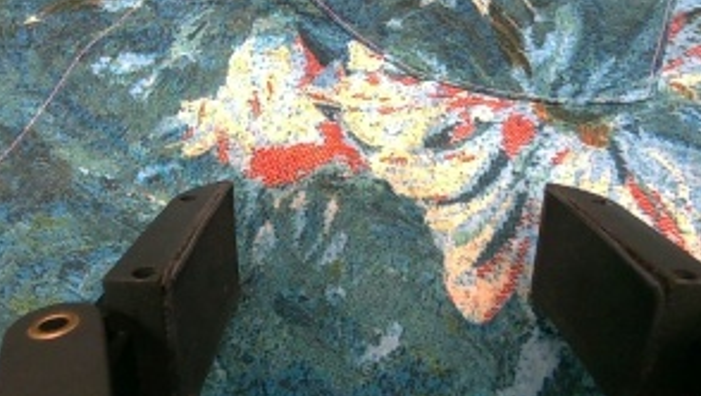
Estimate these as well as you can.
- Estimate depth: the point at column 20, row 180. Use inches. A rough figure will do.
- 5 in
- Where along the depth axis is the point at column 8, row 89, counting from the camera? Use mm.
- 131 mm
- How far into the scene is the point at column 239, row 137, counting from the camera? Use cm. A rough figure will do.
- 12 cm
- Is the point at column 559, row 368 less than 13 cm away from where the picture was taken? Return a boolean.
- True
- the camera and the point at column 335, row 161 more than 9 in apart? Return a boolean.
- False
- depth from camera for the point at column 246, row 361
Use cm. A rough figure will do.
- 10 cm
